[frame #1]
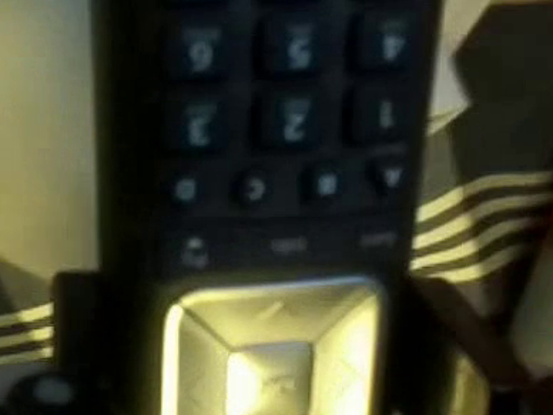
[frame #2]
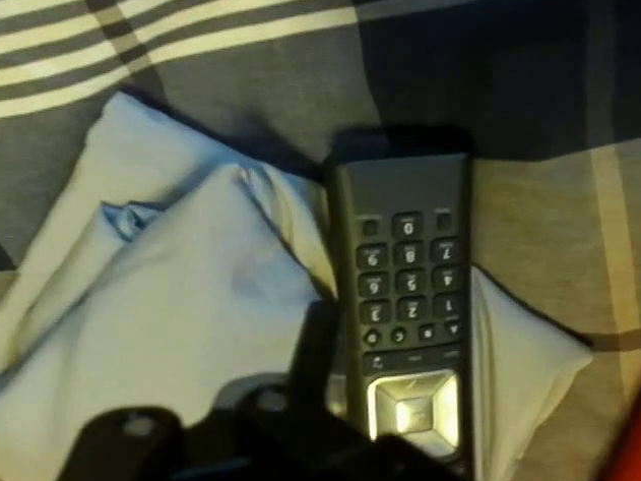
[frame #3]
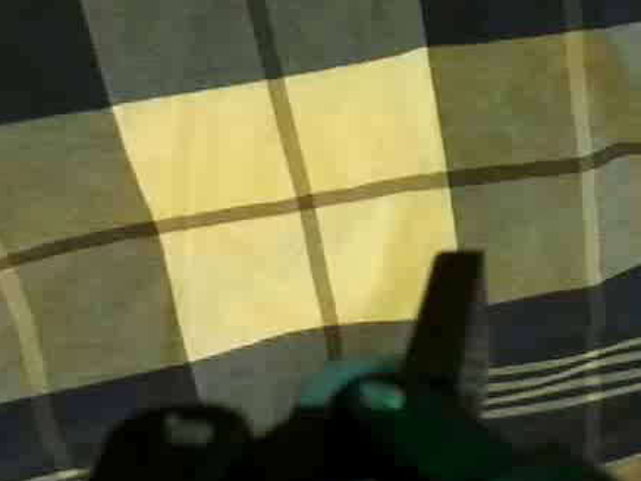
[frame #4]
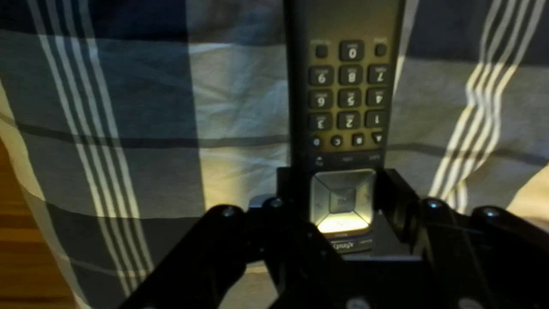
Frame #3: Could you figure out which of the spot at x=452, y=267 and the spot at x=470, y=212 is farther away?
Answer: spot at x=470, y=212
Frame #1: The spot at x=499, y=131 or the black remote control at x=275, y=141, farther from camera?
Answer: spot at x=499, y=131
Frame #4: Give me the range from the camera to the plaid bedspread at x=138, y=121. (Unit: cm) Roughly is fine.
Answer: 23
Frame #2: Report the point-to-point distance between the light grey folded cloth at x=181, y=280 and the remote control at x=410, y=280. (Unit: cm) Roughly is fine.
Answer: 8
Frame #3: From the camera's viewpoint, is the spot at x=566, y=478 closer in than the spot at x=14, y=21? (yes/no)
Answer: yes
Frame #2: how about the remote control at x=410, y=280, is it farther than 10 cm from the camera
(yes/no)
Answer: yes
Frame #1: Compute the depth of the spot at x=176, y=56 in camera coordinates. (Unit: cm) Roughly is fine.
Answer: 13
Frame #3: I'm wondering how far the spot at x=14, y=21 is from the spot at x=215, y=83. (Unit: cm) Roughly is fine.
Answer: 9
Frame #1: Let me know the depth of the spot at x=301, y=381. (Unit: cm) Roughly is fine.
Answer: 16
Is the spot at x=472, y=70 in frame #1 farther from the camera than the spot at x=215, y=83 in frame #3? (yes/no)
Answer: no
